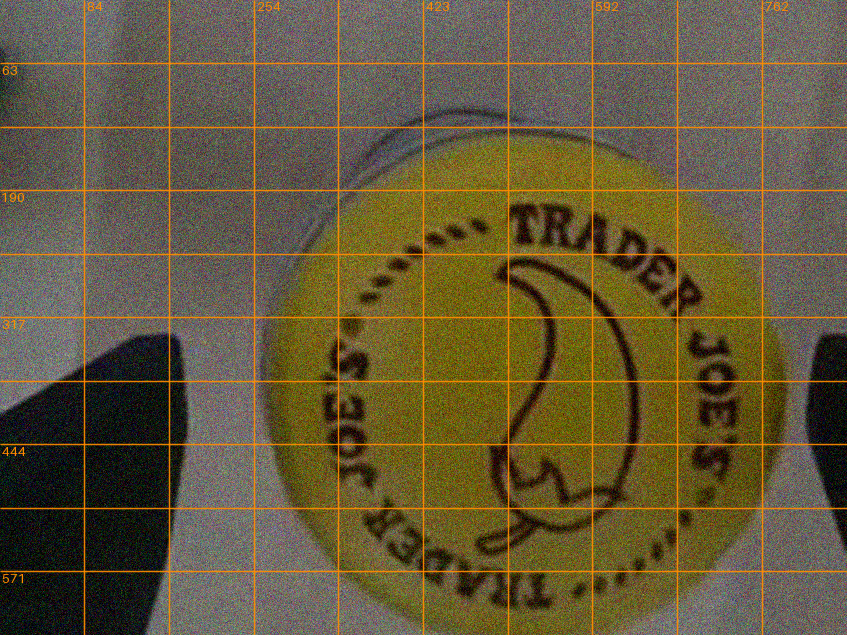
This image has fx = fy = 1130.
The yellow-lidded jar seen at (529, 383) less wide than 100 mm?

yes

